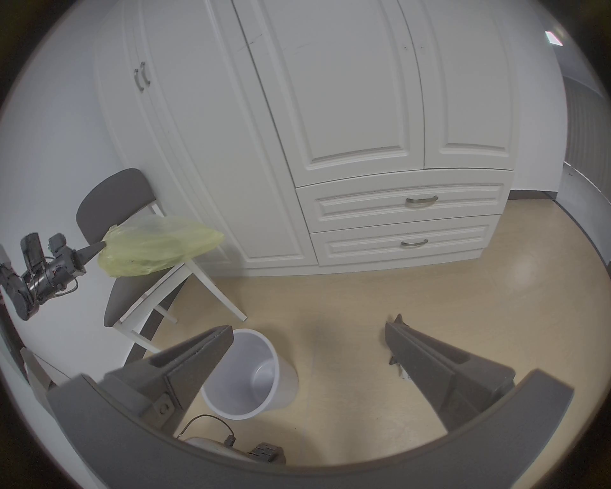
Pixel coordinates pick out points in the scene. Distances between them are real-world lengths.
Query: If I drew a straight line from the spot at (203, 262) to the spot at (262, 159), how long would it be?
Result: Around 73 centimetres.
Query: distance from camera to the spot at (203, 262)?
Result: Around 88 centimetres.
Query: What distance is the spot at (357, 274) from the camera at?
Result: Around 73 centimetres.
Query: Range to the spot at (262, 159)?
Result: Around 45 centimetres.
